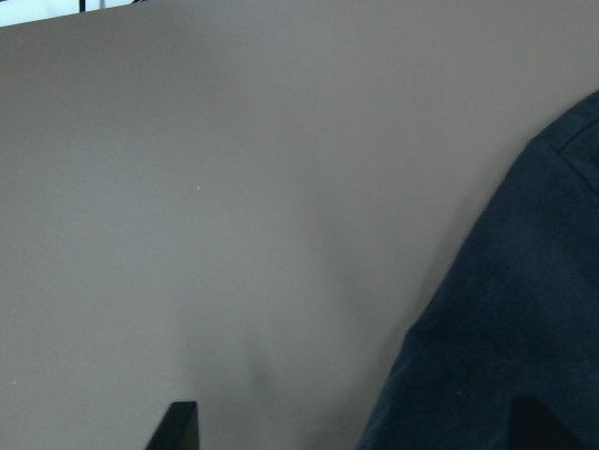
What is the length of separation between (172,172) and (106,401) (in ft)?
0.368

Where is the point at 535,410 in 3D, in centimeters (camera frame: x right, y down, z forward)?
(5.7, 4.5, 12.3)

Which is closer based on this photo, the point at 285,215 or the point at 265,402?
the point at 265,402

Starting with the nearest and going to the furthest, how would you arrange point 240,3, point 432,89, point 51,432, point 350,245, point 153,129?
point 51,432, point 350,245, point 153,129, point 432,89, point 240,3

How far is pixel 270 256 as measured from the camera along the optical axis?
245mm

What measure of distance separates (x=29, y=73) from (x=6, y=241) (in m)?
0.103

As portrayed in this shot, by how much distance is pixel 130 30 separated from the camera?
12.02 inches

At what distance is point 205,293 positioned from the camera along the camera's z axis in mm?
235

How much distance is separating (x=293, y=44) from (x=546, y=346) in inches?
8.44

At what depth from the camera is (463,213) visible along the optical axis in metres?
0.268

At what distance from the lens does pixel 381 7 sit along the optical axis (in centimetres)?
32.0

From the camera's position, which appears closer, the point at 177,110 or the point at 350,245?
the point at 350,245

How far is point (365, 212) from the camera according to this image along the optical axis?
26.1cm

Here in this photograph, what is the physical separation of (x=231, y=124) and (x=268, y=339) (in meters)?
0.119

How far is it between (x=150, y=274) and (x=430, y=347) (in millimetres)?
129

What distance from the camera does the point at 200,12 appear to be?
31.5cm

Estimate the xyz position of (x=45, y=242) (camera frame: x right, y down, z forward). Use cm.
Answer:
(-11.8, 0.8, 24.2)

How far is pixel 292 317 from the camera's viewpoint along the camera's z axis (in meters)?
0.233

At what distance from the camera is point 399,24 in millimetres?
315

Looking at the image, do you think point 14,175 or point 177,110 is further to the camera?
point 177,110

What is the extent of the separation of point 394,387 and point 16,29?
287 millimetres

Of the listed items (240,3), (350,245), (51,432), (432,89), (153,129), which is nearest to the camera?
(51,432)

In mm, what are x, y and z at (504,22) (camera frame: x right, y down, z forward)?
(126, -125, 314)
